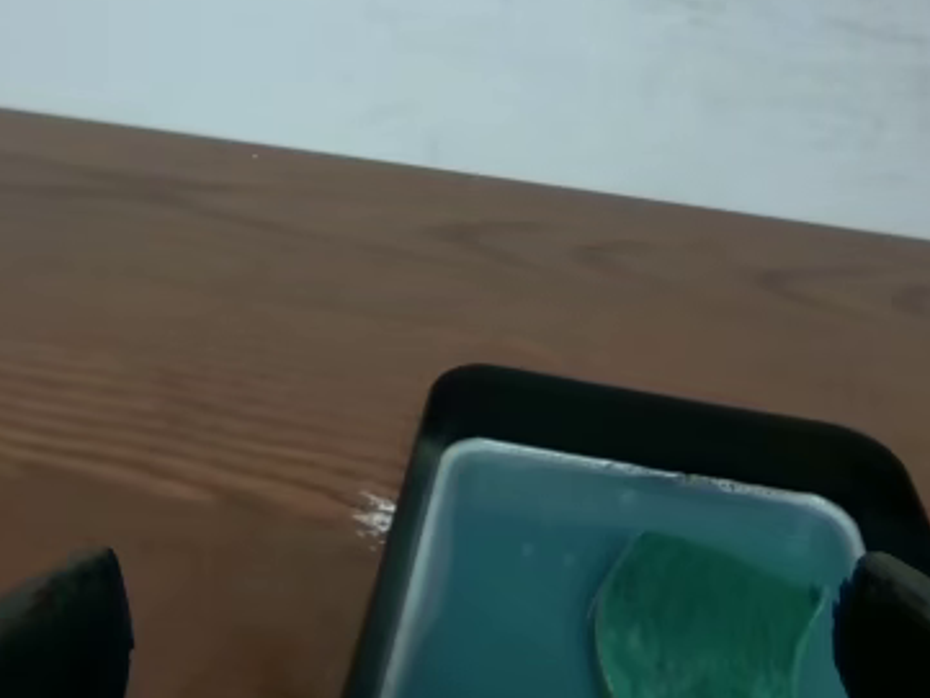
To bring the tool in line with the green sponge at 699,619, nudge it right.
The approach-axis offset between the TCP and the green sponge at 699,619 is 5 in.
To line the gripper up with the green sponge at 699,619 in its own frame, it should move 3 in right and 5 in down.
